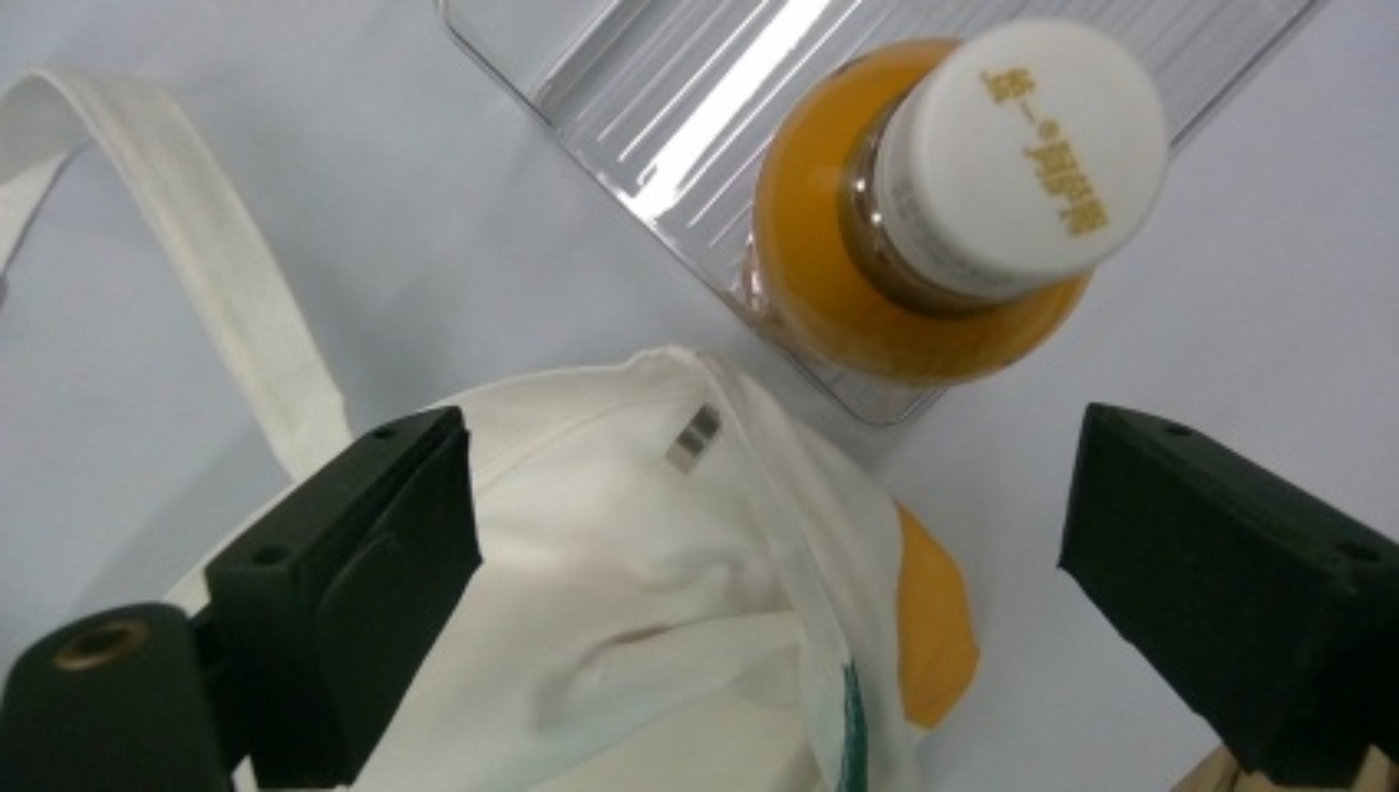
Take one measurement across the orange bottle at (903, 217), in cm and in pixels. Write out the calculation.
Real size ≈ 6.1 cm
Endpoints: (755, 246), (1163, 168)
Size in pixels = sqrt((1163 - 755)^2 + (246 - 168)^2) = 415 px
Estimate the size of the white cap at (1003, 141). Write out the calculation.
Real size ≈ 2.8 cm
Endpoints: (933, 72), (1111, 249)
Size in pixels = sqrt((1111 - 933)^2 + (249 - 72)^2) = 251 px
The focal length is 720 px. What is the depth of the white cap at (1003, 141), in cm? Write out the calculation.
Depth = focal length * real size / size in pixels = 720 * 2.8 / 251 = 8.0 cm
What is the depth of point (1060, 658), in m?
0.257
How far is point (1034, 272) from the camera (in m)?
0.081
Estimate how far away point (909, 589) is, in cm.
19.1
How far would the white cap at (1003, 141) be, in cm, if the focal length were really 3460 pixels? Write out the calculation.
Depth = focal length * real size / size in pixels = 3460 * 2.8 / 251 = 38.6 cm
